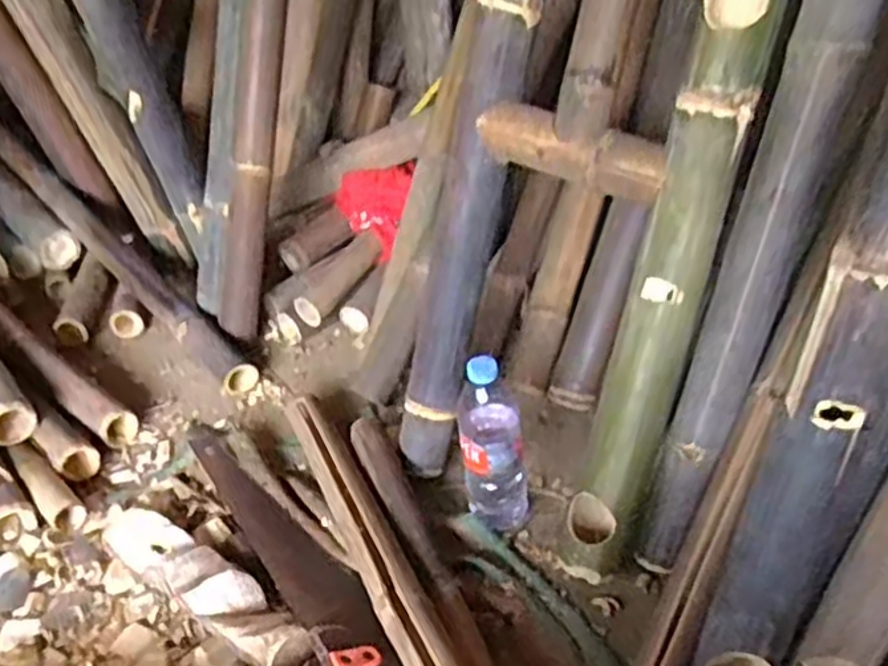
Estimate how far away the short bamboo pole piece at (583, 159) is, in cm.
83.4
